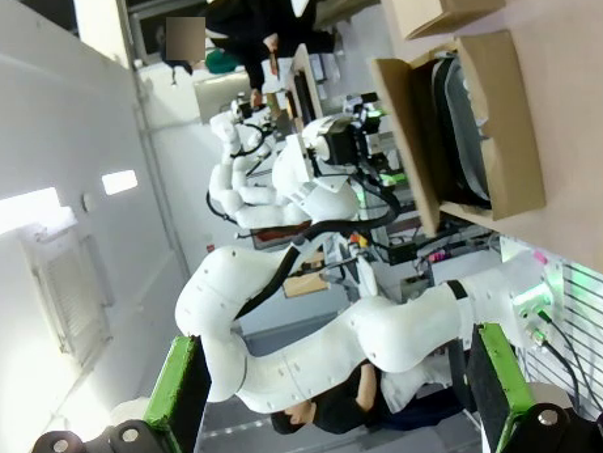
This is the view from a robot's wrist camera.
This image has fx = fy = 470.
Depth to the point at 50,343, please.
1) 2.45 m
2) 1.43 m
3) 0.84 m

1)

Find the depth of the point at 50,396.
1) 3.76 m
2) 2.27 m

2)

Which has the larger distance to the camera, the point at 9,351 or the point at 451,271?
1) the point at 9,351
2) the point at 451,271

2)

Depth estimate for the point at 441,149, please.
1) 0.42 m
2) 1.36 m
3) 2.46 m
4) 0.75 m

4)

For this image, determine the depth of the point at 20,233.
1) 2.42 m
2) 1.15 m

1)

